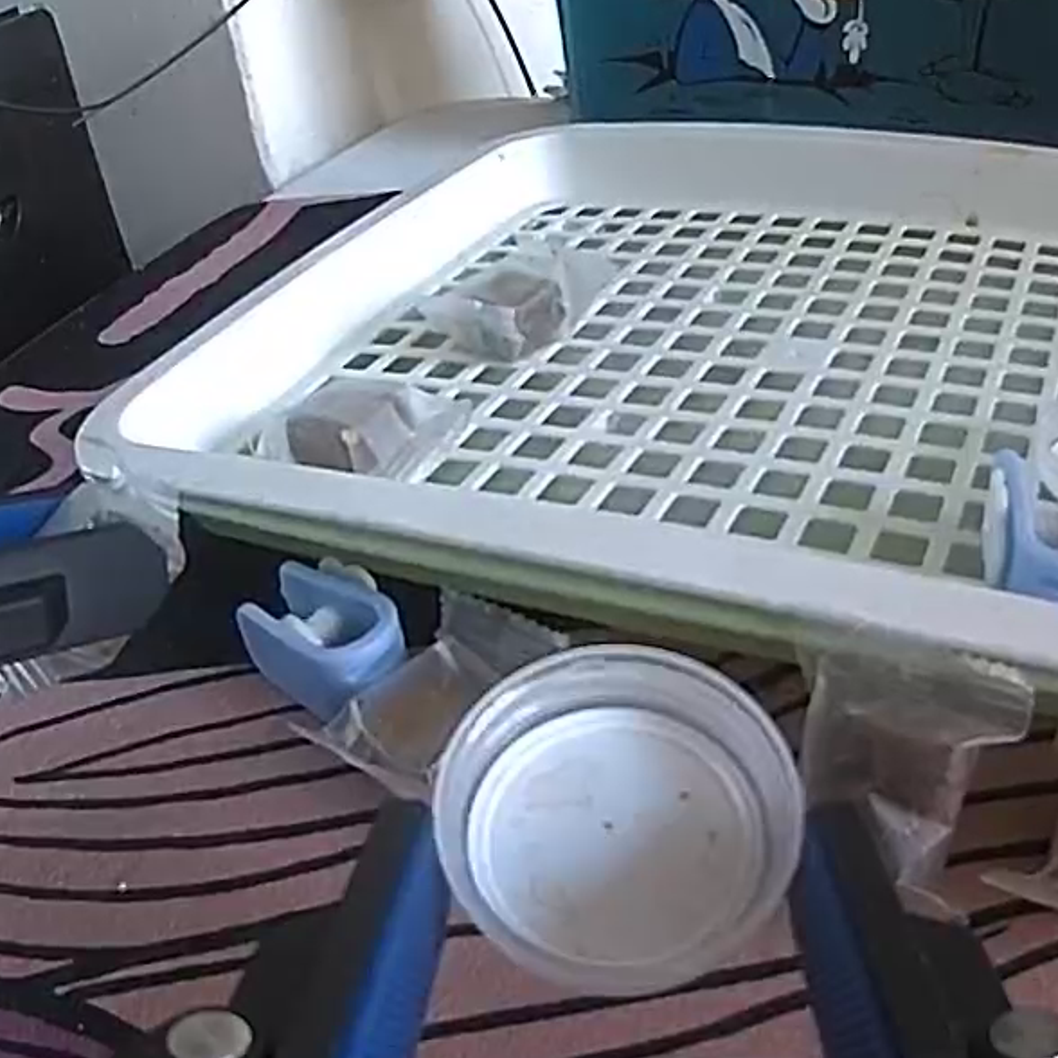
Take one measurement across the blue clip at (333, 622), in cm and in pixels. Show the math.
Physical span ≈ 2.8 cm
Edges: (273, 685), (369, 585)
Apparent span = √((369 − 273)² + (685 − 585)²) = 139 px
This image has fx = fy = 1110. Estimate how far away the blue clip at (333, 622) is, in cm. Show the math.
Depth = focal length × physical span ÷ apparent span = 1110 × 2.8 ÷ 139 = 22.4 cm
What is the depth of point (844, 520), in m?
0.233
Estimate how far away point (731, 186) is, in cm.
39.0
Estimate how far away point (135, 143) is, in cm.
56.6
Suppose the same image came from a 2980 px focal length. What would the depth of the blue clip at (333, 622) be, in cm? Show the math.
Depth = focal length × physical span ÷ apparent span = 2980 × 2.8 ÷ 139 = 60.0 cm
